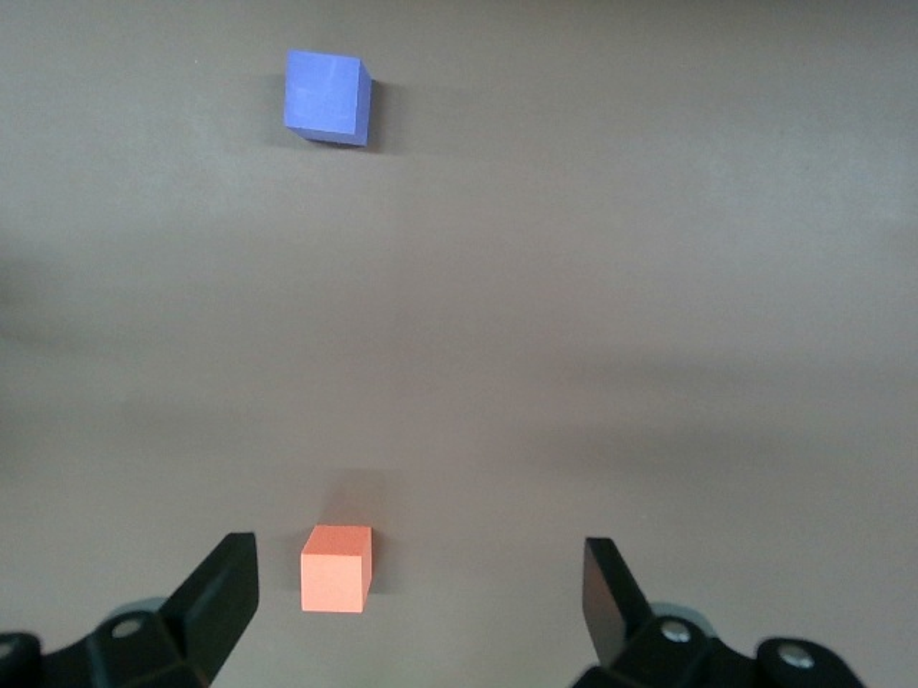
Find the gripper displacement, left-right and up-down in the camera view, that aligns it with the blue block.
left 0.099m and up 0.225m
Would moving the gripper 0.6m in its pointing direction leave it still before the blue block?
no
